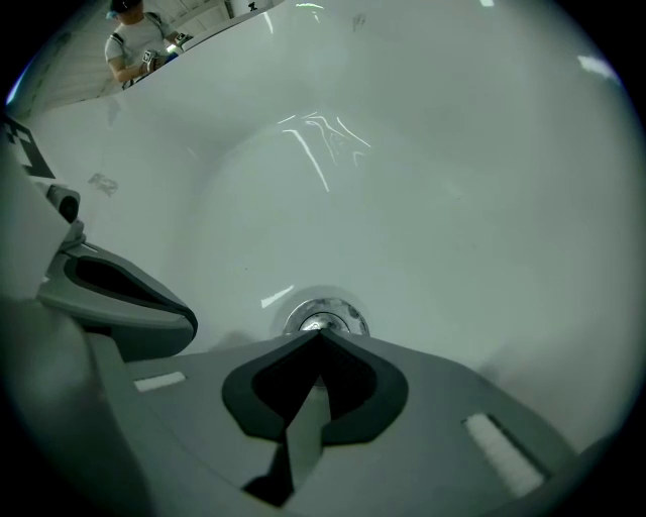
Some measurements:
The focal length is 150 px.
Input: how far away is pixel <362, 356> from the camera in this shot
Report lengths in millimetres.
Output: about 65 mm
Input: Say the depth of pixel <278, 368>. Report lengths in millimetres.
Output: about 61 mm
Input: Depth to pixel <356, 349>, please. Report lengths in millimetres.
Output: about 71 mm
Input: Which one is more in the foreground, pixel <199, 138> or pixel <293, 343>?
Output: pixel <293, 343>
Input: Roughly how far is pixel <264, 372> from pixel <362, 356> in the actual scene (millimetres)?
Output: about 46 mm
Input: Looking at this photo, what's the depth of pixel <351, 352> (millimetres)?
Output: about 69 mm
Input: Distance between pixel <356, 349> and pixel <293, 343> please
Report lengths in millimetres.
Output: about 39 mm
Input: From where this photo was taken, how far away is pixel <264, 372> (millimetres)?
Output: about 55 mm
